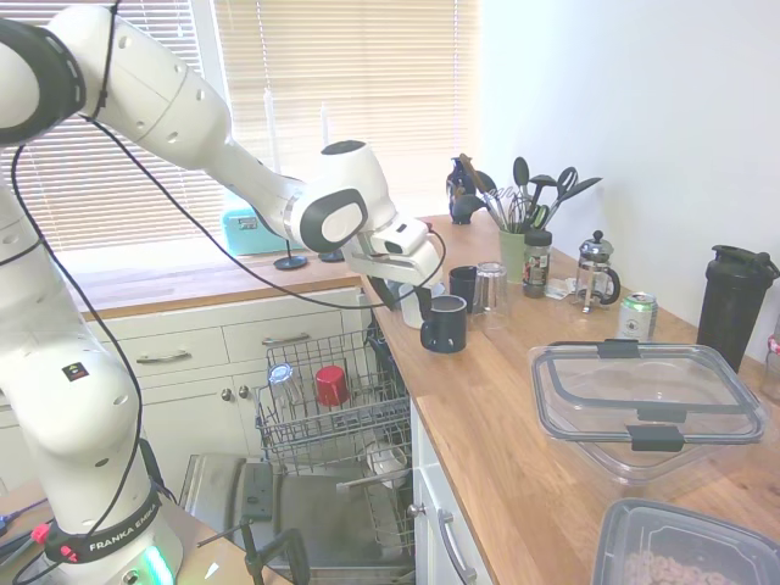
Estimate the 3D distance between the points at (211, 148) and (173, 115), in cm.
5.8
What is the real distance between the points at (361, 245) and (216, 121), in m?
0.30
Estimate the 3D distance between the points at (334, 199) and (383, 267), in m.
0.19
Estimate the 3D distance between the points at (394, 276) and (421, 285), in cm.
5.0
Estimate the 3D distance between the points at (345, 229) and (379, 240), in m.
0.07
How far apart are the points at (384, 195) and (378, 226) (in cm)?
4.9
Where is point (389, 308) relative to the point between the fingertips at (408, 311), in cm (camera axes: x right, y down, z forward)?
-3.7, -0.4, 1.6
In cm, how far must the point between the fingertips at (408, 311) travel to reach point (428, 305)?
5.5
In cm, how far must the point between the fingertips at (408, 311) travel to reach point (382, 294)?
6.1
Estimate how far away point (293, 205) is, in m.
0.69
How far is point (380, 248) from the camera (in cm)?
76.9
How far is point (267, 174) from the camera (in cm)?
74.3
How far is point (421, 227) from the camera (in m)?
0.76
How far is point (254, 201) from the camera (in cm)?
74.1
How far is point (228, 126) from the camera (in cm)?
58.7
